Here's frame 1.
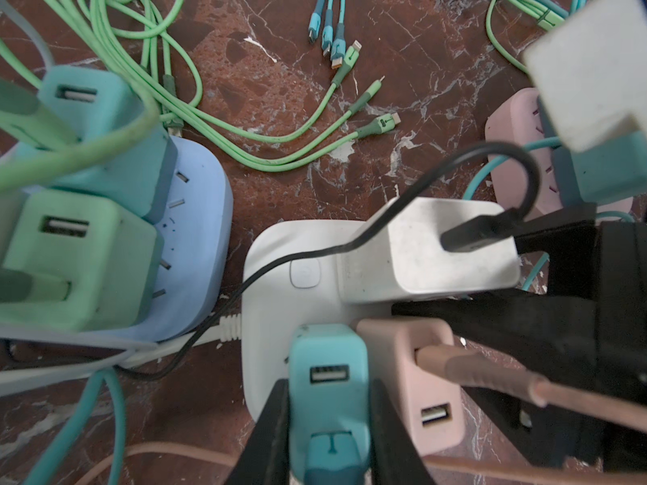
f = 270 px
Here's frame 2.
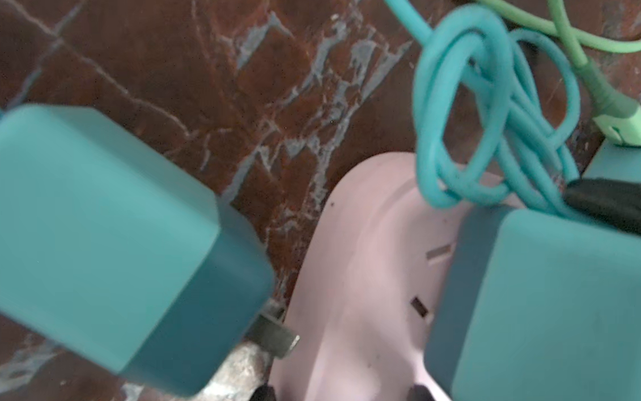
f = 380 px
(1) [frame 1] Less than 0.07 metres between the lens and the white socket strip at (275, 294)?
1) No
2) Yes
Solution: 1
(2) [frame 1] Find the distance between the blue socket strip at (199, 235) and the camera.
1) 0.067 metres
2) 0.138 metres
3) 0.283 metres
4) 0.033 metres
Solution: 2
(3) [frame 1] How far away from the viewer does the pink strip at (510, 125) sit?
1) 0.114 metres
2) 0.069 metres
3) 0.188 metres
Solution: 3
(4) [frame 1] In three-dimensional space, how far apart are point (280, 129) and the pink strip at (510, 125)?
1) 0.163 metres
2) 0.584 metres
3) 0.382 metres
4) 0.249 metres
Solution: 1
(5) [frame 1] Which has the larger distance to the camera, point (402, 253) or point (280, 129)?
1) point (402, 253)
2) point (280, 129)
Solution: 2
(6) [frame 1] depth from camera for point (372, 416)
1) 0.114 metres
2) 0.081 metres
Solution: 2
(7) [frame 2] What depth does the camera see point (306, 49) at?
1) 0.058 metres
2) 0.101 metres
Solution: 2
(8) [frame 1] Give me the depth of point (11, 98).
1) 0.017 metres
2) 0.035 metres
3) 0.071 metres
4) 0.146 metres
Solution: 3
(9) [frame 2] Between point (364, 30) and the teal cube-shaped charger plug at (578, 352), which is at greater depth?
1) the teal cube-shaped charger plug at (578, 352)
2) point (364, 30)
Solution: 2
